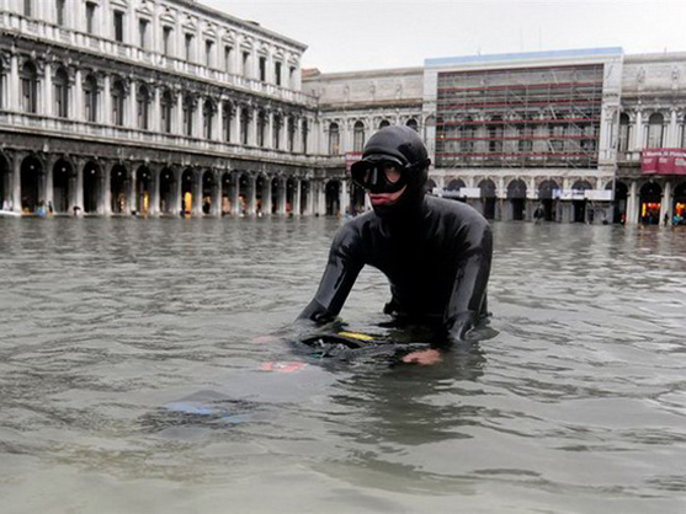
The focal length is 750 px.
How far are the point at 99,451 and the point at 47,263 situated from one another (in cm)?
847

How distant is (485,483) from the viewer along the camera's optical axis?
2389 millimetres

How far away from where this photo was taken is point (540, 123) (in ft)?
184

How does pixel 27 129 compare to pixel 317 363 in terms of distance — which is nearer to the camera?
pixel 317 363

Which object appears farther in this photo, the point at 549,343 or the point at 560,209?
the point at 560,209

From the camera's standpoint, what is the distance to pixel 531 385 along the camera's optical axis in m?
3.81

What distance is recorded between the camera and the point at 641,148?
53.6 m

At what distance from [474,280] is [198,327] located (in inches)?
83.3

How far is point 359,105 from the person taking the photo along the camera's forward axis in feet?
203

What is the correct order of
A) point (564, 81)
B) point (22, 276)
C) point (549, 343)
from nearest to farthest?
point (549, 343) < point (22, 276) < point (564, 81)

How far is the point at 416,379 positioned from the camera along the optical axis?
12.4 ft

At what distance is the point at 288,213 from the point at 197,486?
58.3 metres

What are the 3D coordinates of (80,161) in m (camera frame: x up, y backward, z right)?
(5.13, -40.24, -14.08)

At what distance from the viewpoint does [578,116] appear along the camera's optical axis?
54.6m

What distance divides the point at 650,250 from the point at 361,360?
15641 millimetres

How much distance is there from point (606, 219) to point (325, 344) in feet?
171

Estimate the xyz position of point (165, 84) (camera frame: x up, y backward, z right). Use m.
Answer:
(10.74, -46.45, -11.01)

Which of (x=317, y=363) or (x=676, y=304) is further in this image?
(x=676, y=304)

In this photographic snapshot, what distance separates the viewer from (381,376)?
3.78 meters

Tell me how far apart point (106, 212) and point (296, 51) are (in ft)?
83.3

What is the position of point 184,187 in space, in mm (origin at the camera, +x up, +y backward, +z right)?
(4775, -51327, -10897)

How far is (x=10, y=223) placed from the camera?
2578cm

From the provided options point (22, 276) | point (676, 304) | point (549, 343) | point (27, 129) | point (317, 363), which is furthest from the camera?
point (27, 129)
